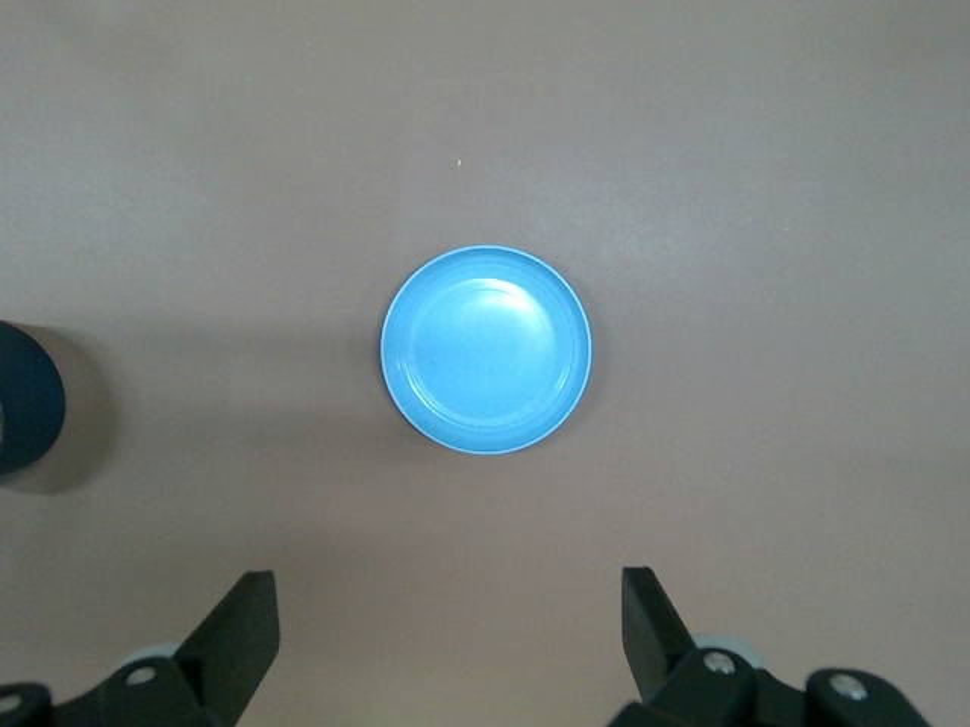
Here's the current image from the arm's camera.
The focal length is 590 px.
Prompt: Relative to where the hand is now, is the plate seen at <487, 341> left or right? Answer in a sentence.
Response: With respect to the fingers, the plate seen at <487, 341> is located on the right.

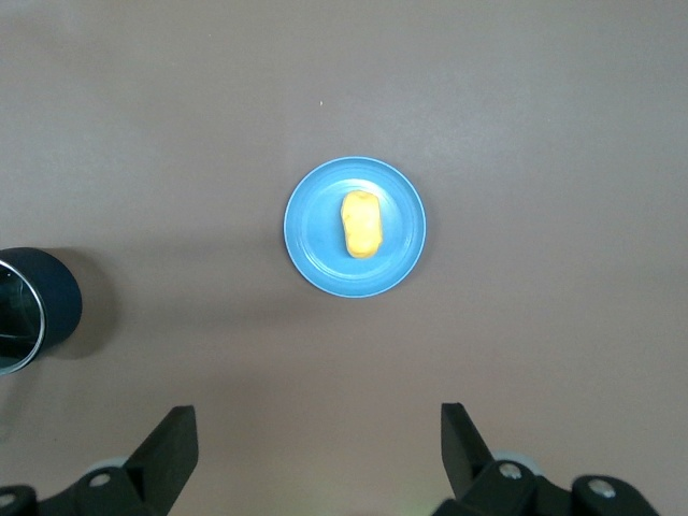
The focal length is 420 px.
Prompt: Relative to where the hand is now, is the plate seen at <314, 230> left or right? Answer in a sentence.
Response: With respect to the fingers, the plate seen at <314, 230> is located on the left.

